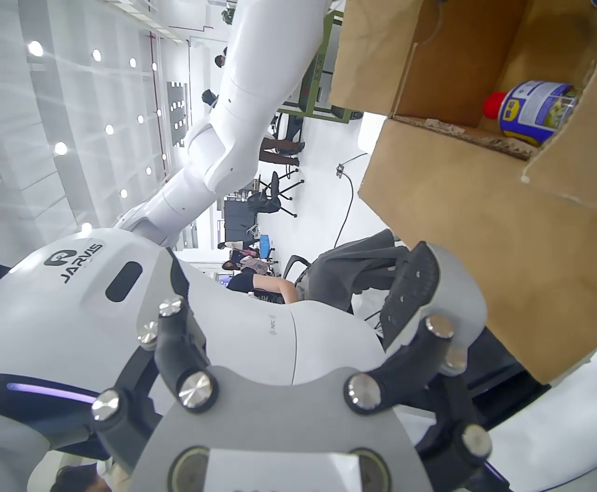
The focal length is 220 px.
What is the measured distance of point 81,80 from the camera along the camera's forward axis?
3.552 m

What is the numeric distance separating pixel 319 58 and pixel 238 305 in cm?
165.3

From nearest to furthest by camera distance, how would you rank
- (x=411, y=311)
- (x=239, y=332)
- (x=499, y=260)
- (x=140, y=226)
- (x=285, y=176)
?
(x=411, y=311) < (x=499, y=260) < (x=239, y=332) < (x=140, y=226) < (x=285, y=176)

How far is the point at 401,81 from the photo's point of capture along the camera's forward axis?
28.2 centimetres

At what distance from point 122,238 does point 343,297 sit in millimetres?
765

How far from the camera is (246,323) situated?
34.8 cm

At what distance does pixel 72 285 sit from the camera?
23.7 centimetres

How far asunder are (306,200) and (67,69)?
4.517m

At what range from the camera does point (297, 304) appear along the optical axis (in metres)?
0.456

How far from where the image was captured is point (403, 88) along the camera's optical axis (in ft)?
0.932

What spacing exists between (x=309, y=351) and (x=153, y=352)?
1.043 ft

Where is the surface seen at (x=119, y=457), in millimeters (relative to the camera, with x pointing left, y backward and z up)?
(46, -54, -59)

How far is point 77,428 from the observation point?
223 mm

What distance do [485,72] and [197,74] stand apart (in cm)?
674.4

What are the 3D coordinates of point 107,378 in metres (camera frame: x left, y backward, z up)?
(0.197, -0.229, -0.151)

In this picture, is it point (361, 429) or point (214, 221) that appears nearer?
point (361, 429)

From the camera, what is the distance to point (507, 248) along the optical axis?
15.6cm

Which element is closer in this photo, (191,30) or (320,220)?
(320,220)

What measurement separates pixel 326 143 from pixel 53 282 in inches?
98.51

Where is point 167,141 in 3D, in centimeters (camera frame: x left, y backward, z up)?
(325.1, -576.5, 256.9)

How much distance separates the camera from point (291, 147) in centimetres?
313.1

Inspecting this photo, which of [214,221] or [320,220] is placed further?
[214,221]

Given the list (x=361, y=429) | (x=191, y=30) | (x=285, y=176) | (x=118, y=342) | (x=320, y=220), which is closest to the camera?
(x=361, y=429)
